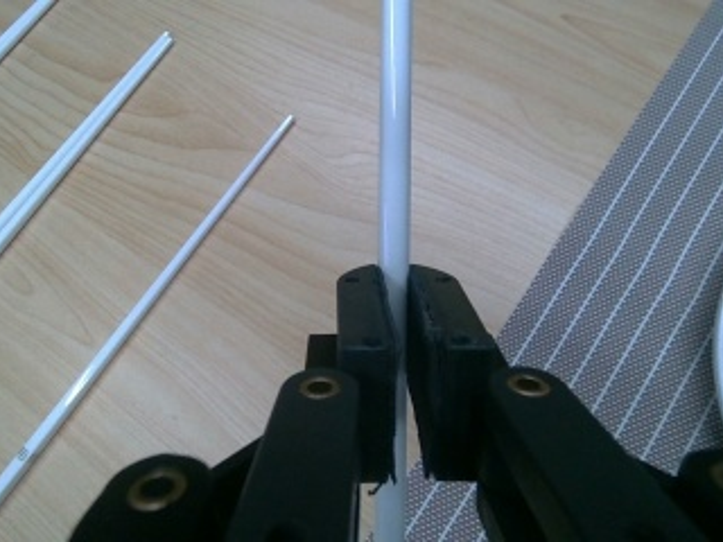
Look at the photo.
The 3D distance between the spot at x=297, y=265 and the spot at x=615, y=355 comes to 15 centimetres.
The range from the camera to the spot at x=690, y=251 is 23 centimetres.
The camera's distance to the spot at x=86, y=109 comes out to 29 centimetres.
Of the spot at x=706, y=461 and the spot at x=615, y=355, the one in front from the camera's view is the spot at x=706, y=461.
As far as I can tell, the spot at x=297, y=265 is 25 centimetres from the camera.
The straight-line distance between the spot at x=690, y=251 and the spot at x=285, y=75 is 23 centimetres.
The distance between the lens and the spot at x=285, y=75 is 28 centimetres.
